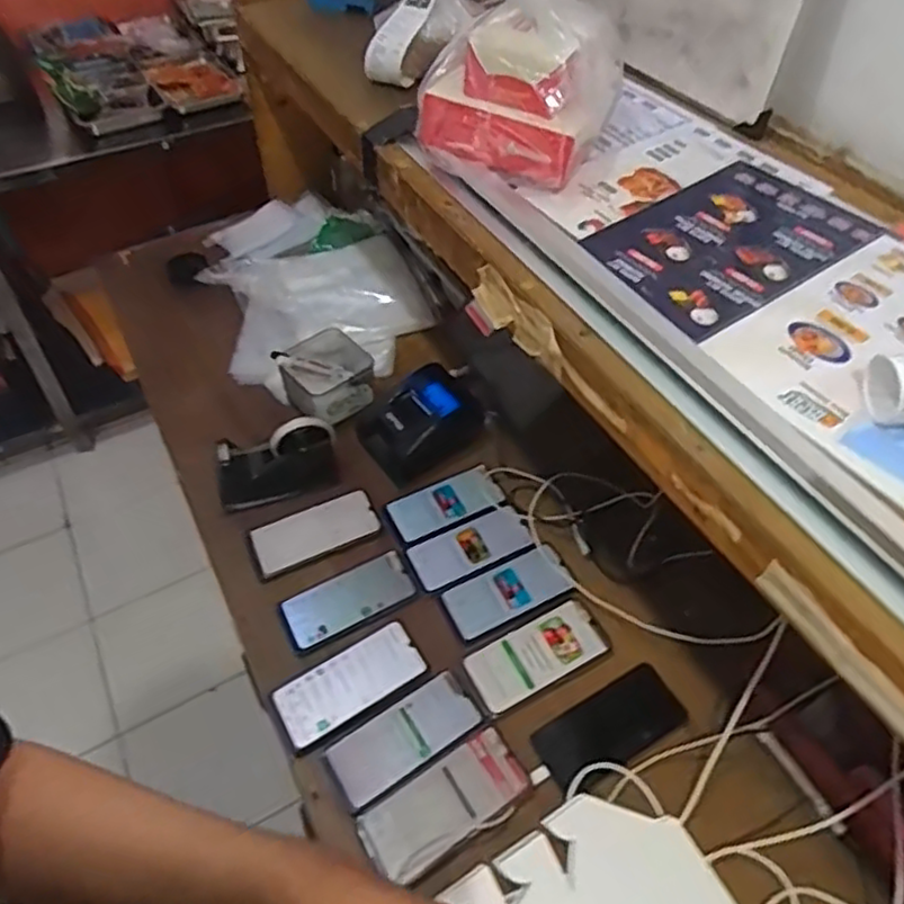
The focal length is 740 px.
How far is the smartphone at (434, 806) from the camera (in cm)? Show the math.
Opposite edges: (372, 863), (517, 759)
Real size across the view ≈ 17.9 cm
Size in the image = √((517 − 372)² + (863 − 759)²) = 178 px
Depth = focal length × real size ÷ size in the image = 740 × 17.9 ÷ 178 = 74.4 cm
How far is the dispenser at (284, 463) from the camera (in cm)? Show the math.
Opposite edges: (217, 481), (335, 446)
Real size across the view ≈ 16.4 cm
Size in the image = √((335 − 217)² + (481 − 446)²) = 123 px
Depth = focal length × real size ÷ size in the image = 740 × 16.4 ÷ 123 = 98.7 cm
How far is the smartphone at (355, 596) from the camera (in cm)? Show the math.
Opposite edges: (286, 632), (407, 570)
Real size across the view ≈ 16.6 cm
Size in the image = √((407 − 286)² + (632 − 570)²) = 136 px
Depth = focal length × real size ÷ size in the image = 740 × 16.6 ÷ 136 = 90.3 cm
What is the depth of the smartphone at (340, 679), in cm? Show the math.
Opposite edges: (282, 726), (414, 645)
Real size across the view ≈ 17.3 cm
Size in the image = √((414 − 282)² + (726 − 645)²) = 155 px
Depth = focal length × real size ÷ size in the image = 740 × 17.3 ÷ 155 = 82.6 cm
